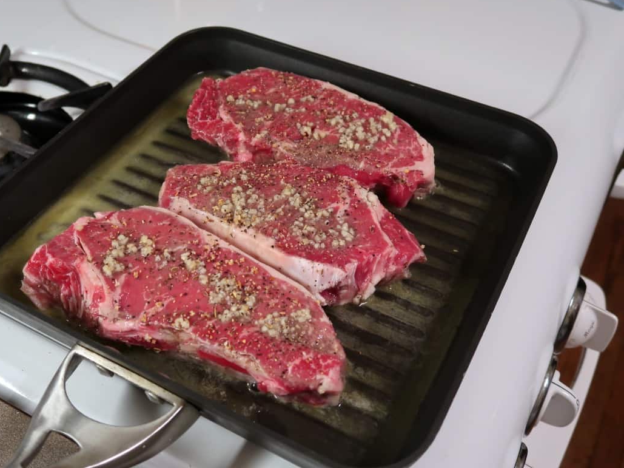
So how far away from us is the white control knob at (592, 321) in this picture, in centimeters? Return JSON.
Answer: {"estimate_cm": 59.7}
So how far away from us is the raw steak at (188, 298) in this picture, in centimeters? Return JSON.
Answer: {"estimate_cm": 54.8}
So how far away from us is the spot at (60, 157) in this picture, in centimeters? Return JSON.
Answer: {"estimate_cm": 61.2}
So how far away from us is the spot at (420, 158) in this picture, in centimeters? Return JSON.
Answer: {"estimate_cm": 61.7}
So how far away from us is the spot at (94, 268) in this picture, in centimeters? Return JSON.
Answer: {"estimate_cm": 55.8}
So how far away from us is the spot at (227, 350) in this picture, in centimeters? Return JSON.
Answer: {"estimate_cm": 52.6}
